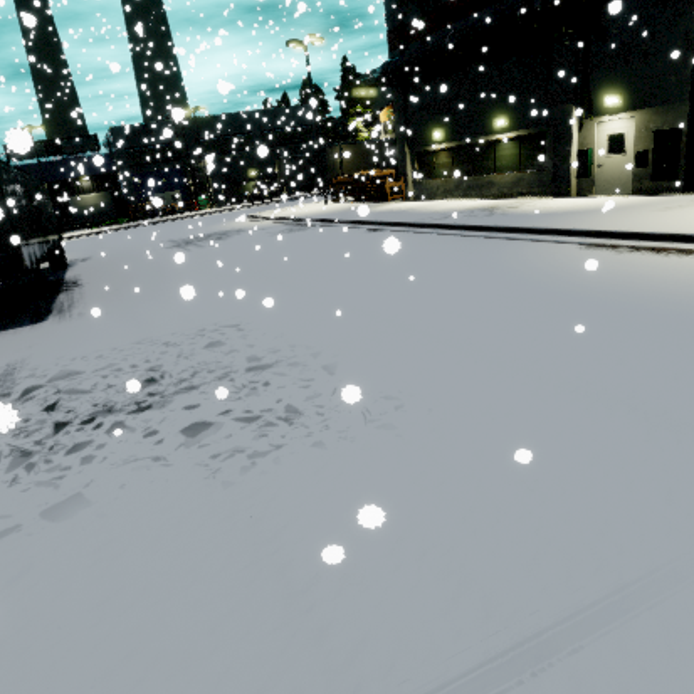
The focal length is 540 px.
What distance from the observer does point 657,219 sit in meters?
13.6

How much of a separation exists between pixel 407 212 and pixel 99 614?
22057 millimetres

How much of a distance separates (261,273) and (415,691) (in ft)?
45.4

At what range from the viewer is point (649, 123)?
18312 millimetres

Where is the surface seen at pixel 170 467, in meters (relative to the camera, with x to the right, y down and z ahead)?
(-1.79, 1.22, 5.25)

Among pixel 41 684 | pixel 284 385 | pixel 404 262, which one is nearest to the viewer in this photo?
pixel 41 684

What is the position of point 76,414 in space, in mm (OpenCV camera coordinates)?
(-3667, 908, 6964)

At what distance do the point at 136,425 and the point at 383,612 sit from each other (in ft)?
13.8

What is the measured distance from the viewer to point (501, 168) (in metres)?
24.6

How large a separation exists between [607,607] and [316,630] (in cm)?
168

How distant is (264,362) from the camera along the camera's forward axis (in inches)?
316

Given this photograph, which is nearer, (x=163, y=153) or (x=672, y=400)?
(x=672, y=400)

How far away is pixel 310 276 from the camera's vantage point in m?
14.2

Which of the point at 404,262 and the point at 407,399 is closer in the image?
the point at 407,399

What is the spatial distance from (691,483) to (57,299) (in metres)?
16.9

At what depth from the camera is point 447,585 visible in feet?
11.3

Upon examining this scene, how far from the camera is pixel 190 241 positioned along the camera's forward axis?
28560 mm

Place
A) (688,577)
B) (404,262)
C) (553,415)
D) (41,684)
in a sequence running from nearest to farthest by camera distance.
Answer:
(41,684) → (688,577) → (553,415) → (404,262)

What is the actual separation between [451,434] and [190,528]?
101 inches

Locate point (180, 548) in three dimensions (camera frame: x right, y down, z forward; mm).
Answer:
(-1300, 1564, 4036)

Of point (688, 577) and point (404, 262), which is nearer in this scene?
point (688, 577)

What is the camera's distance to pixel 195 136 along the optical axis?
62.0 metres

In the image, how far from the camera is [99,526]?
4413 mm
